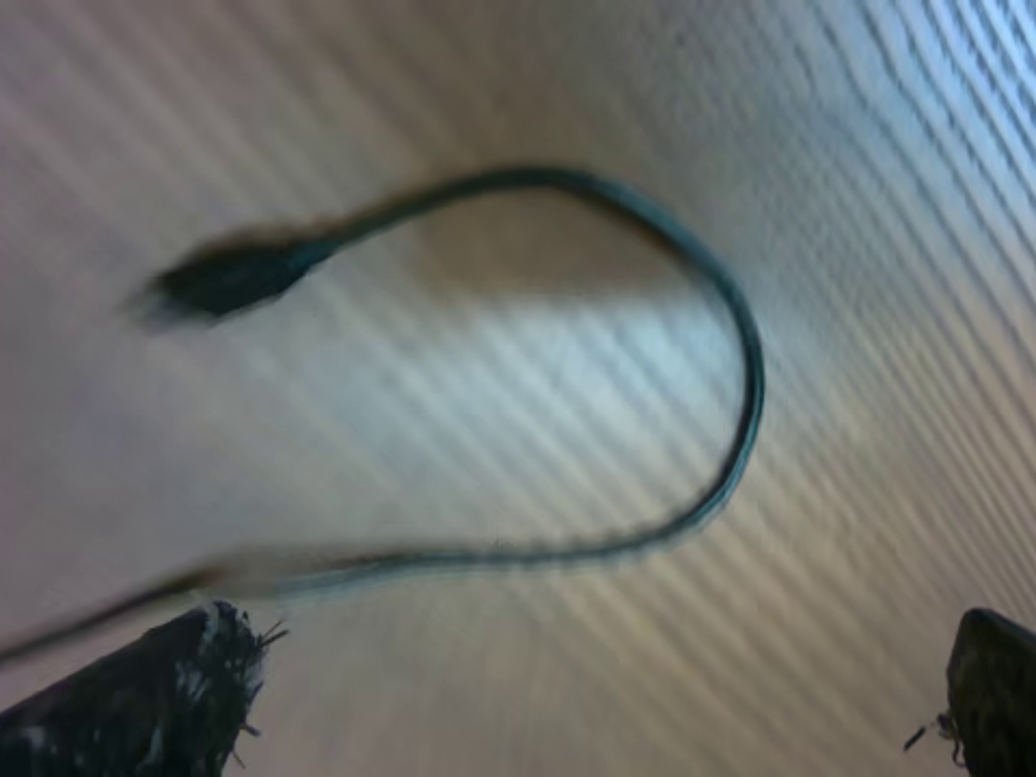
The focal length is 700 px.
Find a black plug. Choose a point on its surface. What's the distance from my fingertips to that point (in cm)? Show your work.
Where the fingertips would meet: at (611, 643), depth ≈ 9.5 cm
Black plug: at (234, 277), depth ≈ 17.0 cm
Forward = object depth − fingertip depth = 17.0 − 9.5 = 7.5 cm
Right of the fingertips ≈ -9.2 cm
Down from the fingertips ≈ -6.1 cm
Total distance = √(forward² + right² + down²) = √(7.5² + (-9.2)² + (-6.1)²) = 13.3 cm
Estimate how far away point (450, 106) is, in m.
0.161
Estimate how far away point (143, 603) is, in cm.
20.2
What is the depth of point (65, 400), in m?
0.177
